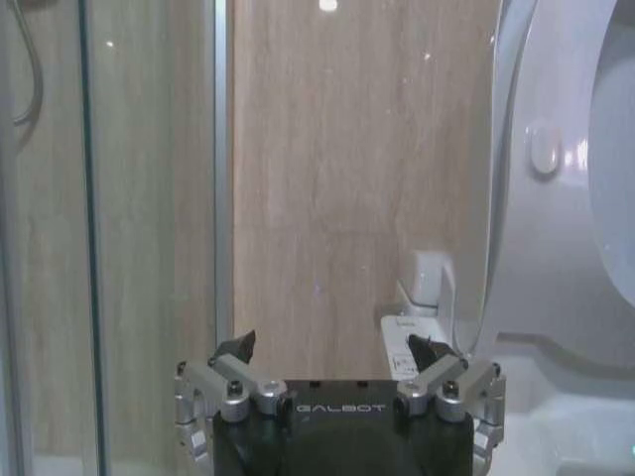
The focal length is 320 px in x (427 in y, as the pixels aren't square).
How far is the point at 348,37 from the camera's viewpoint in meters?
0.67

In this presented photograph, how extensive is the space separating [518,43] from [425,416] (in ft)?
1.28

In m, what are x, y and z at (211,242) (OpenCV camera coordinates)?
(-0.227, -0.003, 0.675)

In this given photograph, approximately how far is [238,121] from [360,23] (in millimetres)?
298

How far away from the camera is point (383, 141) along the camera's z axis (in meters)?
0.68

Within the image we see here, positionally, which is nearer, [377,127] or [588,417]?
[588,417]

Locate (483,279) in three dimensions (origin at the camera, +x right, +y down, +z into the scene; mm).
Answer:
(176, 28, 343)

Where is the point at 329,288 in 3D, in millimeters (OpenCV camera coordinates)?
(22, 69, 682)

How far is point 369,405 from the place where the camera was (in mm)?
118

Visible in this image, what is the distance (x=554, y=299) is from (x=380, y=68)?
0.47 m

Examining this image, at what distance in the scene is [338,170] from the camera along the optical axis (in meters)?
0.68

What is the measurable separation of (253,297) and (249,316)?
31 millimetres

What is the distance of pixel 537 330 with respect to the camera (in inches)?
13.68

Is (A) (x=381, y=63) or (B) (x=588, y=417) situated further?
(A) (x=381, y=63)

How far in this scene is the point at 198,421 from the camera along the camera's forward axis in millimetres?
138

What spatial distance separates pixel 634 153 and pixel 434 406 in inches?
19.54

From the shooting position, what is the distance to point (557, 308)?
343 millimetres

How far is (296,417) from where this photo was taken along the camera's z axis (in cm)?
11.4

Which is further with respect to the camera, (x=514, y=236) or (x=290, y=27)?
(x=290, y=27)

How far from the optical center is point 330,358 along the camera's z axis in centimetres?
68.5

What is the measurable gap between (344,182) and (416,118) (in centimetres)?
18.2
